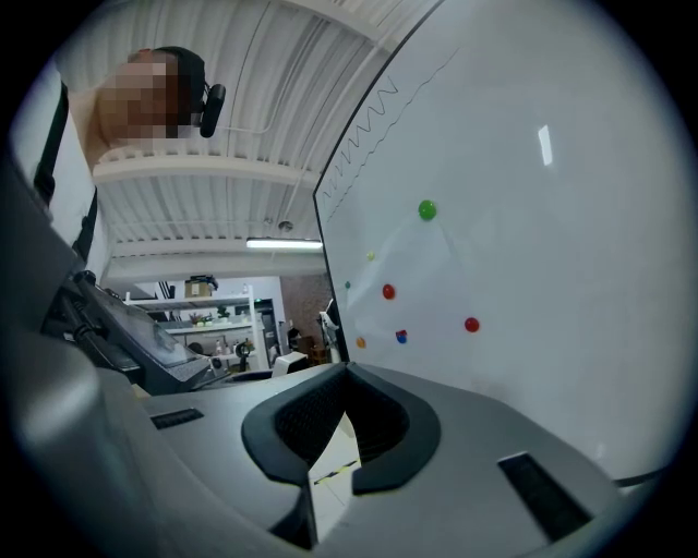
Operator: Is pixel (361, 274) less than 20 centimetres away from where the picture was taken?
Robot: no
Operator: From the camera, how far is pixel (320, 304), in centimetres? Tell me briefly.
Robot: Maybe 417.5 centimetres.
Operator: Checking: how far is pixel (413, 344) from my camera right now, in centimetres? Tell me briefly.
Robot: About 27.0 centimetres from the camera.
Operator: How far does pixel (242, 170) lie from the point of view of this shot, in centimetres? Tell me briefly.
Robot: Close to 116.1 centimetres.
